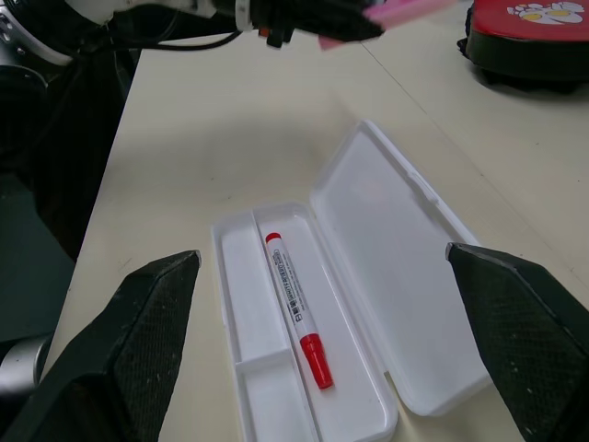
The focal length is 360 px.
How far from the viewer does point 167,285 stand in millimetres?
78

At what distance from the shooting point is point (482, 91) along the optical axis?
46.4 cm

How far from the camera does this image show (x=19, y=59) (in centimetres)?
27.7

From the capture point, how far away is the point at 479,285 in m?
0.086

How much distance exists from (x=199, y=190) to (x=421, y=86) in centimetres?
33.0

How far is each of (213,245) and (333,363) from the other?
128 millimetres

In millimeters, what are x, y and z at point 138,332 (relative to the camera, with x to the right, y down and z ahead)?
(-27, 20, 63)

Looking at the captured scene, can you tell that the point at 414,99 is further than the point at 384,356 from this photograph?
Yes

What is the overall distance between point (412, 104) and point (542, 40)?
0.157 m

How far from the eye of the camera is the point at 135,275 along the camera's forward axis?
0.077 meters

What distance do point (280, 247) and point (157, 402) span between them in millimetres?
216

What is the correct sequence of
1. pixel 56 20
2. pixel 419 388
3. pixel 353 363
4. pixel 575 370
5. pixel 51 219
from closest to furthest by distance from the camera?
pixel 575 370 < pixel 419 388 < pixel 353 363 < pixel 56 20 < pixel 51 219

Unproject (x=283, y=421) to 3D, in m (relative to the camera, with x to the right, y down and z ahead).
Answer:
(-0.004, 0.115, 0.207)

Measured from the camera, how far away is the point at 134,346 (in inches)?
2.45

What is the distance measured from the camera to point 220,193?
0.352 m

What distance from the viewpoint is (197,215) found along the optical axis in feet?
1.091

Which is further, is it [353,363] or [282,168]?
[282,168]

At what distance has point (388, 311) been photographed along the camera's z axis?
225 millimetres

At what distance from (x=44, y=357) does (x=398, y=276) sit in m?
0.338

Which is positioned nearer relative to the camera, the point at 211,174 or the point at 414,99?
the point at 211,174

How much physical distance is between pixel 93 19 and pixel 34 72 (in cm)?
6.4

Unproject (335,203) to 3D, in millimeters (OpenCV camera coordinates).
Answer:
(37, -15, 295)

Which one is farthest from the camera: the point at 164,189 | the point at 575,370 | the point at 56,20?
the point at 164,189
